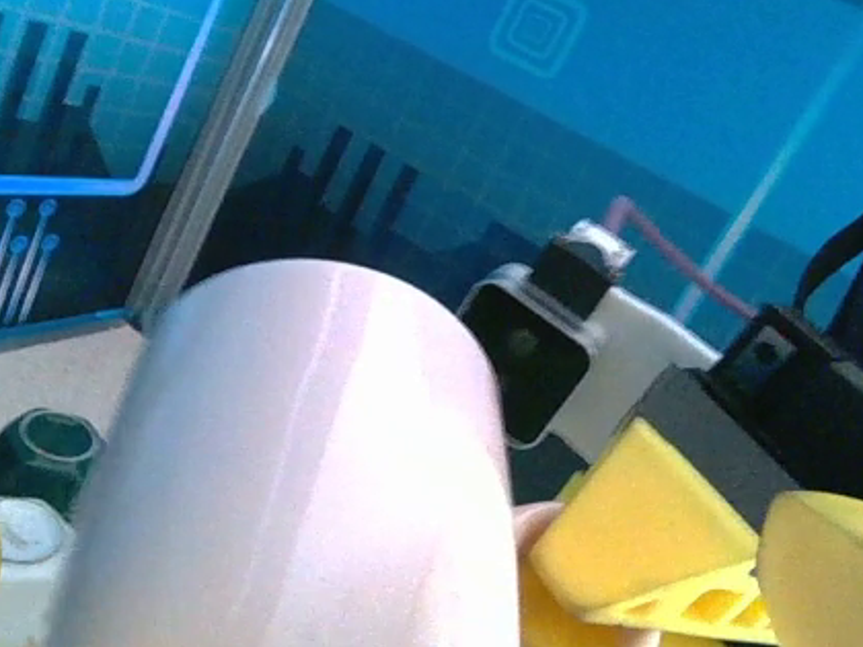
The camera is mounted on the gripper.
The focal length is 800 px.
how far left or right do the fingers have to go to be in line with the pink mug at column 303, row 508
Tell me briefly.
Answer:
From here, 1.0 cm left.
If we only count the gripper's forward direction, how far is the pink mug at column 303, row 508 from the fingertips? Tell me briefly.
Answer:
1.1 cm ahead.
